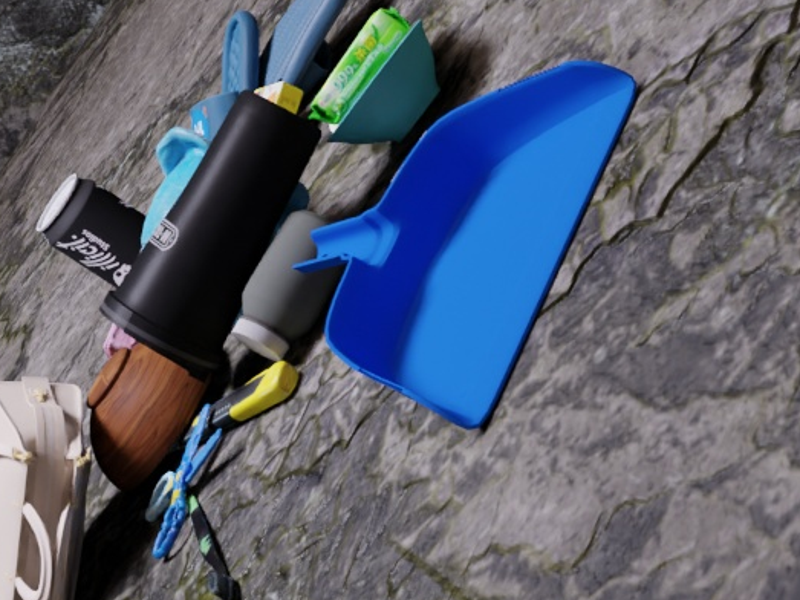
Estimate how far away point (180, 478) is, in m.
1.072
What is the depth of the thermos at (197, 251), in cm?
110.2
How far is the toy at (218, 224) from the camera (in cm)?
120.1
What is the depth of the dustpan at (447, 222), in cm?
91.9
